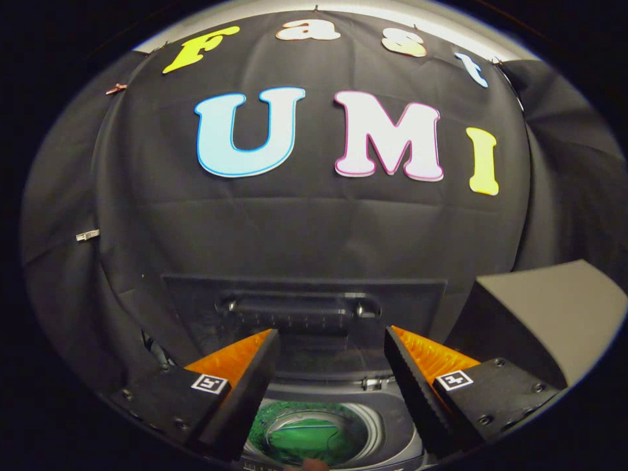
Does the camera see the point at [312, 294] from a shorter distance than the point at [448, 203]?
=> yes
Estimate the distance from the camera to the point at [291, 93].
=> approximately 508 mm
Estimate how far from the lens the point at [318, 233] is.
=> approximately 610 mm
Depth reading at the point at [430, 353]?
=> approximately 94 mm
Judging from the image, how far is the point at [235, 236] from the point at [448, 203]?
=> approximately 691 mm
How much distance lies between the point at [343, 188] and the point at [430, 353], point to point?
=> approximately 545 mm
